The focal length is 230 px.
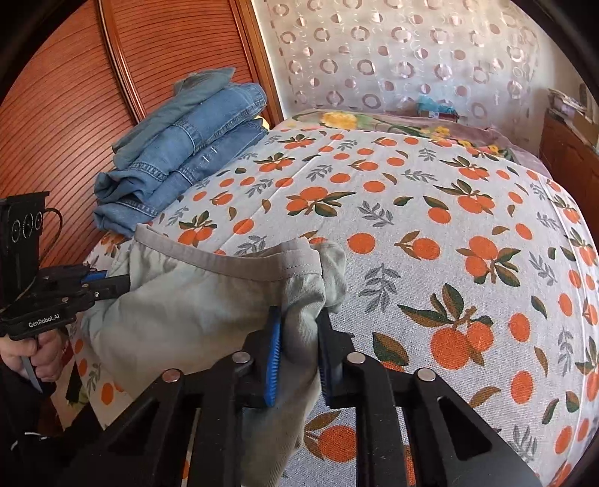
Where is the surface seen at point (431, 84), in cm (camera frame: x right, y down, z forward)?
(104.1, -132.5, 120.1)

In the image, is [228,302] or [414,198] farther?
[414,198]

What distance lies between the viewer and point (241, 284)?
0.460ft

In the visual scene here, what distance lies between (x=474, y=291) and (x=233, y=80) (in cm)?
124.0

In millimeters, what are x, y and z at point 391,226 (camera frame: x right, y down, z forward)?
(74, -23, 172)

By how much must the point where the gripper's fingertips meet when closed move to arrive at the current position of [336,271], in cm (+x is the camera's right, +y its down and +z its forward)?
(2.1, -2.6, 0.4)

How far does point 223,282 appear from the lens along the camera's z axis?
0.145m

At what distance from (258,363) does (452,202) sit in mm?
205

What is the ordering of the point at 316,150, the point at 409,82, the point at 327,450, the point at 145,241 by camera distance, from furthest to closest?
the point at 409,82 → the point at 316,150 → the point at 145,241 → the point at 327,450

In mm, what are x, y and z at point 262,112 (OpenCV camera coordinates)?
(-194, -795, 1103)

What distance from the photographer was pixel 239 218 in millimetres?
222

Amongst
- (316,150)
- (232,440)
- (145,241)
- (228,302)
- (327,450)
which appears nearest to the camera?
(232,440)

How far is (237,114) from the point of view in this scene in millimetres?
289

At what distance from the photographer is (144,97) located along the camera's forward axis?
0.548 meters

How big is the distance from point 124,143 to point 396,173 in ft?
1.232

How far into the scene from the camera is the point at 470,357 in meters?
0.094

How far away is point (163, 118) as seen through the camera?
0.749ft

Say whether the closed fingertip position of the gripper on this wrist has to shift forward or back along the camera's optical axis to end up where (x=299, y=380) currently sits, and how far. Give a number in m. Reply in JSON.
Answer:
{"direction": "back", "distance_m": 0.034}

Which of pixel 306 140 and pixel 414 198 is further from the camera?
pixel 306 140

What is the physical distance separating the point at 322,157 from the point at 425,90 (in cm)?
182.1

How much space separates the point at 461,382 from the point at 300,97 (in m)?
2.310

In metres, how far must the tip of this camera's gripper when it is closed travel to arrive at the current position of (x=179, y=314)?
0.083

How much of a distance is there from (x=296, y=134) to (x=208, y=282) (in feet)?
0.977

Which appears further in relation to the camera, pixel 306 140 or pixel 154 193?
pixel 306 140

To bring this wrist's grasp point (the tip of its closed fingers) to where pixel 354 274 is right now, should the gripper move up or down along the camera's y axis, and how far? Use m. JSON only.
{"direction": "up", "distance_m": 0.023}

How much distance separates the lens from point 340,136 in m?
0.304

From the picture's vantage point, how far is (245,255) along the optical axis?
18.5 centimetres
